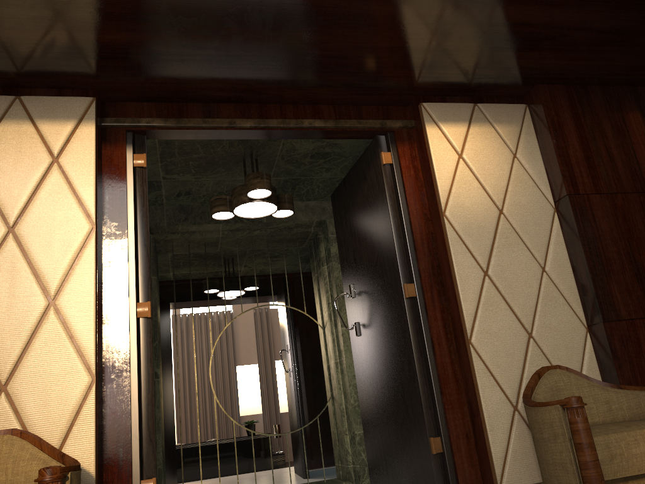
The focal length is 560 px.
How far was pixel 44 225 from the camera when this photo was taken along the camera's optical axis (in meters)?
2.15

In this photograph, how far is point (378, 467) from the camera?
9.51 feet

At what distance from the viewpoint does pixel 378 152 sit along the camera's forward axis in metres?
2.81

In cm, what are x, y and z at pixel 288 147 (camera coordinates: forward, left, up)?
(334, 21, 57)

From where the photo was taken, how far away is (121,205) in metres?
2.38

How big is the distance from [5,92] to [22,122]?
0.61 feet

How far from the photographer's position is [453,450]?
7.71 ft

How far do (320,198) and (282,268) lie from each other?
624mm

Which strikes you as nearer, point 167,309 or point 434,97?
point 434,97

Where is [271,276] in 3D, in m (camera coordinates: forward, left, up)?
(4.29, 0.39, -0.27)

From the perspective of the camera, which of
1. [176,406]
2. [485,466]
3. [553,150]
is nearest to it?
[485,466]

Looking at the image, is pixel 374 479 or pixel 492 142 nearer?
pixel 492 142

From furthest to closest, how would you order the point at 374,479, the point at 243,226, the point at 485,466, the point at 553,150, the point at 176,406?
the point at 243,226 → the point at 176,406 → the point at 374,479 → the point at 553,150 → the point at 485,466

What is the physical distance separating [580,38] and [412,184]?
982 mm

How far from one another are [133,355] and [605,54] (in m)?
2.52

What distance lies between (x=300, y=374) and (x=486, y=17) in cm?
274

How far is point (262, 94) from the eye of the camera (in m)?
2.61

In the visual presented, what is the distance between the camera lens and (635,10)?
2.36 metres

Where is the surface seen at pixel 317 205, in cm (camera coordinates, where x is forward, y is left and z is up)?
(421, 4, 27)

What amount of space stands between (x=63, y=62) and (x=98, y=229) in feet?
2.22

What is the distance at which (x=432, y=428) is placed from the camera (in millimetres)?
2407

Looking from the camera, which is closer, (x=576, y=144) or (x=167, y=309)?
(x=576, y=144)

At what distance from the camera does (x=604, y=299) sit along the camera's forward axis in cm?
249
